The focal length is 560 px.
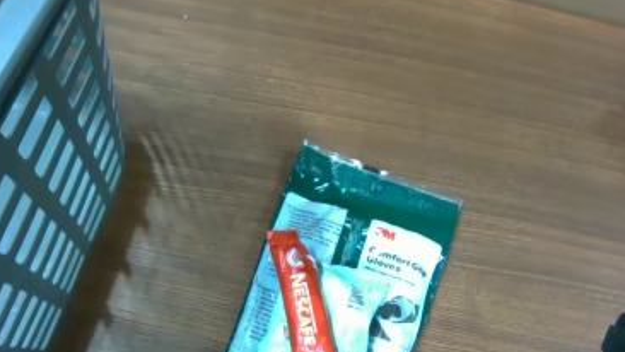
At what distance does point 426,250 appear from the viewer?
1.422ft

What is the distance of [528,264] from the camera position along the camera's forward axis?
45.2cm

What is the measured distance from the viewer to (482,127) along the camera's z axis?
492mm

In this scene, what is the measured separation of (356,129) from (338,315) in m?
0.166

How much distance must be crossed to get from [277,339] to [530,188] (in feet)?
0.826

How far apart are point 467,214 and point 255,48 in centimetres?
23.4

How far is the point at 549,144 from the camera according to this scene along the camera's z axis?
493mm

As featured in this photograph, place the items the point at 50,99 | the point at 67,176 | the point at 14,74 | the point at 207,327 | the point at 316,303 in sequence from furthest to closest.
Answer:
the point at 207,327 → the point at 316,303 → the point at 67,176 → the point at 50,99 → the point at 14,74

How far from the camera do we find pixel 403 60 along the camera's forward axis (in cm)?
50.7

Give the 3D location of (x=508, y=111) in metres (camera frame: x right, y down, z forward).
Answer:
(0.177, -0.058, 0.499)

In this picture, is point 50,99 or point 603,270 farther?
point 603,270

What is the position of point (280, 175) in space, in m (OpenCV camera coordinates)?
(-0.026, -0.001, 0.456)

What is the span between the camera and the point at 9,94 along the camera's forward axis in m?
0.171

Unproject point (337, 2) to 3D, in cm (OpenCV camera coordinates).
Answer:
(2.4, -16.6, 52.3)

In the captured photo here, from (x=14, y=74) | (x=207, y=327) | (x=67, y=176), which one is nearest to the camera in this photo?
(x=14, y=74)

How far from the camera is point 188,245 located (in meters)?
0.430

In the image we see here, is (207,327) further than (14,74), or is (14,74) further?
(207,327)

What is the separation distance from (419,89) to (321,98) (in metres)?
0.090

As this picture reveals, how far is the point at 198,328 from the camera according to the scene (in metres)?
0.410

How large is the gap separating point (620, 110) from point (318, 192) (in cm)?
30.1

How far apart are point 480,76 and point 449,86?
34 mm

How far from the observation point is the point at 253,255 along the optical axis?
0.432m
